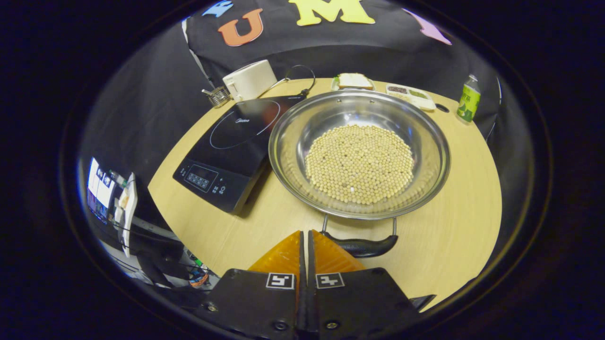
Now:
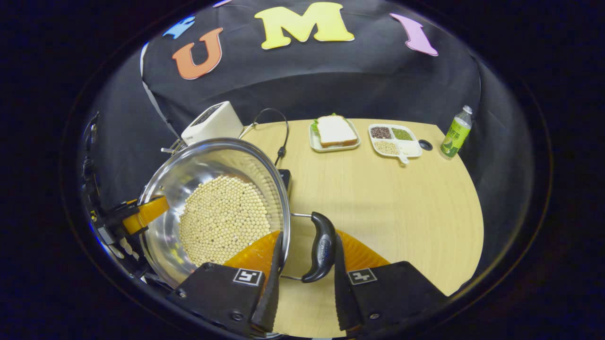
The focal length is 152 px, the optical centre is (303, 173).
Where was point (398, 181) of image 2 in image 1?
hidden
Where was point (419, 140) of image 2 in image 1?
[436, 103]
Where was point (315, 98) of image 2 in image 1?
[343, 64]
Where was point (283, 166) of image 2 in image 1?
hidden
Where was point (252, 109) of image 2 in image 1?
[286, 69]
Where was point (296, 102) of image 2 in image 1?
[326, 66]
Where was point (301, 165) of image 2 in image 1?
hidden
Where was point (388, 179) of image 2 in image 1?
hidden
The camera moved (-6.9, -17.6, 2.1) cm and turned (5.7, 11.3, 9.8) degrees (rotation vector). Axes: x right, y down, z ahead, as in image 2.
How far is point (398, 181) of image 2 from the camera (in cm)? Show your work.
Same point in image 1: hidden, so can't triangulate
Depth by eye ≈ 32.9 cm
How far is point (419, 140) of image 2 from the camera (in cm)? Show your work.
Same point in image 1: (436, 103)
Lens distortion: too large to triangulate
Depth by eye ≈ 39.4 cm
